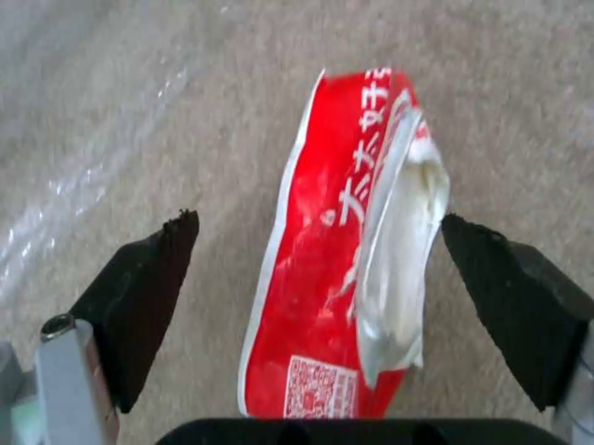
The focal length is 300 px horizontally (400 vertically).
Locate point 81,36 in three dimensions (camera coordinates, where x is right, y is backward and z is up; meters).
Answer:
(-0.207, -0.289, 0.135)

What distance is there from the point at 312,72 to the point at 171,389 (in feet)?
0.59

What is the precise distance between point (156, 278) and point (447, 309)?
0.462 ft

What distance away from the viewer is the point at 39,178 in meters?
0.24

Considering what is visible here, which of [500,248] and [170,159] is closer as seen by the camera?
[500,248]

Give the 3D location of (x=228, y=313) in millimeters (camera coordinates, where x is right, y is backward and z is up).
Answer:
(-41, -181, -41)

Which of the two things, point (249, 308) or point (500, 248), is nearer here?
point (500, 248)

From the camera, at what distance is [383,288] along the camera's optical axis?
13.2cm

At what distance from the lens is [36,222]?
0.23 metres

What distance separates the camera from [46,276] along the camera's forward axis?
0.21m

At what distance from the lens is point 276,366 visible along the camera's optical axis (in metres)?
0.14

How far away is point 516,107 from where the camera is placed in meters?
0.18

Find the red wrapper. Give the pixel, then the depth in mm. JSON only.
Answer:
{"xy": [309, 271], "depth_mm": 150}

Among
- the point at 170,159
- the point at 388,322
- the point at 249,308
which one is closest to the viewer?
the point at 388,322

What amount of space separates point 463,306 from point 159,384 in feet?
0.57

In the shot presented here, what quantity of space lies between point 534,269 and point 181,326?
17.4 cm

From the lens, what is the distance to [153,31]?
268mm

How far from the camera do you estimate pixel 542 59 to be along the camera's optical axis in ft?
0.61
